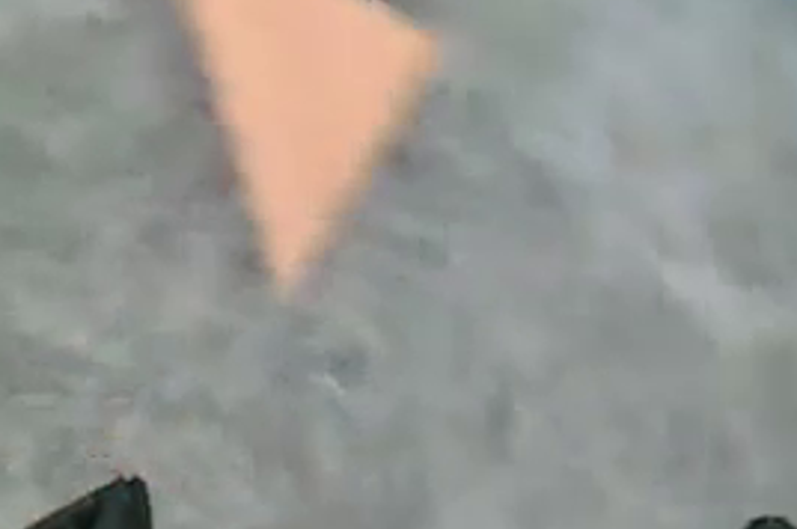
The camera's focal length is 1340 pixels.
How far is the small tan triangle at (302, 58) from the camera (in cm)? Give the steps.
Physical span ≈ 2.4 cm
Endpoints: (212, 89), (412, 22)
Apparent span = √((412 − 212)² + (89 − 22)²) = 211 px
Distance = focal length × physical span ÷ apparent span = 1340 × 2.4 ÷ 211 = 15.2 cm
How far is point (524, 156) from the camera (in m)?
0.159
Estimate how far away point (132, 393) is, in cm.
17.3
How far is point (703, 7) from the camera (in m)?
0.151
